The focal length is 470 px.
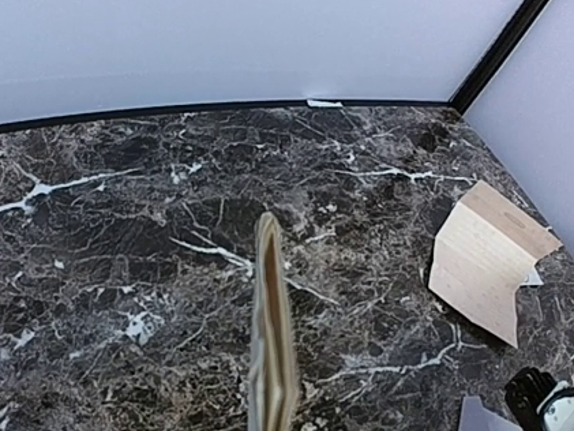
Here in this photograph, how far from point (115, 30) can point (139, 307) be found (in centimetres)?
28.0

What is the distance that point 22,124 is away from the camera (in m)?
0.430

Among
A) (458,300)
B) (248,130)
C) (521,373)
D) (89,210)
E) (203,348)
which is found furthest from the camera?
(248,130)

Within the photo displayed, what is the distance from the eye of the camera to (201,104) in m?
0.559

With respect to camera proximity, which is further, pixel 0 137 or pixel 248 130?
pixel 248 130

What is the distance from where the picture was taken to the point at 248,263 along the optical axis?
433 mm

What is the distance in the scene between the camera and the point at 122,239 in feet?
1.293

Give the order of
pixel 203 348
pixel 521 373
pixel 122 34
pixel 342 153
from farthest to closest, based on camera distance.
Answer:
pixel 342 153
pixel 122 34
pixel 203 348
pixel 521 373

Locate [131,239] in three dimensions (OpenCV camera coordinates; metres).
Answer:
(-0.137, 0.020, 0.398)

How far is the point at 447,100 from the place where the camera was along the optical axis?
0.911m

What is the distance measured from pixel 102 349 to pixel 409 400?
0.907 feet

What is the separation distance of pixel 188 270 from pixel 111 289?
0.236 feet

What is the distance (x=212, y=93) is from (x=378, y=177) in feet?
0.784

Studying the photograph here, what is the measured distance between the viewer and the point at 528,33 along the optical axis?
2.557ft

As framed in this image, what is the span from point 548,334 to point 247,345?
0.426 metres

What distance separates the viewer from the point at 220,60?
539 mm

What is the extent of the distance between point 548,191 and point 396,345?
22.18 inches

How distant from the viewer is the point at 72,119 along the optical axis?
46.1cm

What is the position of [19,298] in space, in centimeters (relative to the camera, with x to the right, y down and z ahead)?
(-20.9, 6.3, 32.1)

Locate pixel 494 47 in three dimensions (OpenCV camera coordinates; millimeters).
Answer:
(407, -331, 820)

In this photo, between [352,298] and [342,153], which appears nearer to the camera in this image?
[352,298]

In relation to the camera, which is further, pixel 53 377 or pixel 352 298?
pixel 352 298

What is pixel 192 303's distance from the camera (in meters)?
0.384
